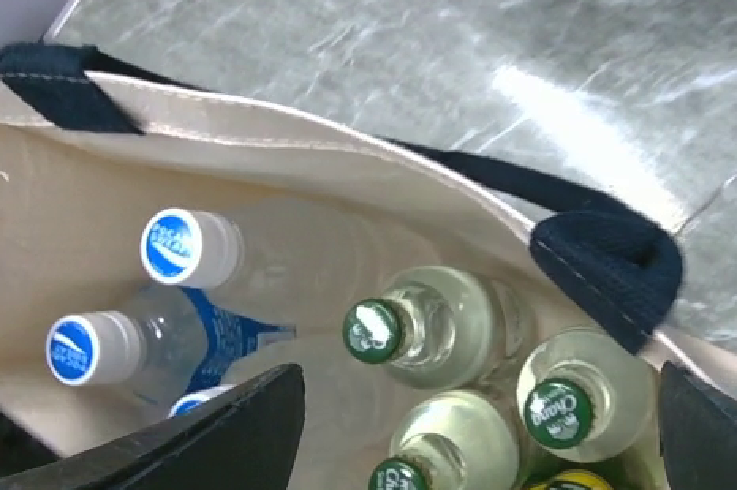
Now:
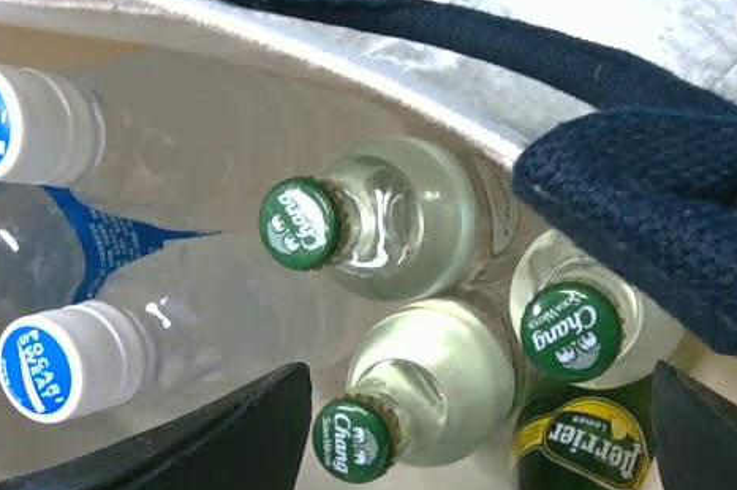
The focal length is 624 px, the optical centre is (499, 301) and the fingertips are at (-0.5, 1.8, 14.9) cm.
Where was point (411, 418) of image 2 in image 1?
[441, 477]
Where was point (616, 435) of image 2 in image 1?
out of view
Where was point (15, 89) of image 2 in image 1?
[199, 224]
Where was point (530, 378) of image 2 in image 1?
[532, 457]
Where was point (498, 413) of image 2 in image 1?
[506, 480]
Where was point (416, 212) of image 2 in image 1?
[449, 323]
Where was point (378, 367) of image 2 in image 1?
[416, 439]
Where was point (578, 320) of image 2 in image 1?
[563, 404]
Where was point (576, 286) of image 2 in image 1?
[562, 381]
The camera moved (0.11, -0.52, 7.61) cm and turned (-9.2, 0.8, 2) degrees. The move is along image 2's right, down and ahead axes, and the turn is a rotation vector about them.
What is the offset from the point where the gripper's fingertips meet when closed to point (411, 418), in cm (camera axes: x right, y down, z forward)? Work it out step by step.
Match in image 1: (441, 477)
Lens distortion: small
Without the rotation = (441, 477) rotated by (9.2, -0.8, -2) degrees = (438, 375)
Shift in y = 375 - 418 = -43 px
Pixels from centre = 375 - 301 = 74 px
Depth = (focal length × move down - pixels from centre × move ahead) / shift = (624 × (-0.52) - 74 × 7.61) / (-43) = (-324.48 - 563.14) / (-43) = -887.62 / (-43) = 20.6 cm
Right of the camera = (x - centre x) × depth / focal length = (411 - 499) × 20.6 / 624 = -2.9 cm
Down from the camera = (y - centre y) × depth / focal length = (418 - 301) × 20.6 / 624 = 3.9 cm
Offset = (right, down, depth) - fingertips = (-2.9, 3.9, 20.6) - (-0.5, 1.8, 14.9) = (-2.4, 2.1, 5.7) cm
Between the fingers? no
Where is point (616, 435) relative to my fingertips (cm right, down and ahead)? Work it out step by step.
Match in image 1: out of view, so can't triangulate
Depth by eye ≈ 21.9 cm
Right of the camera = (x - centre x) × depth / focal length = (616 - 499) × 21.9 / 624 = 4.1 cm
Down from the camera = (y - centre y) × depth / focal length = (435 - 301) × 21.9 / 624 = 4.7 cm
Offset = (right, down, depth) - fingertips = (4.1, 4.7, 21.9) - (-0.5, 1.8, 14.9) = (4.6, 2.9, 7.0) cm
Between the fingers? no
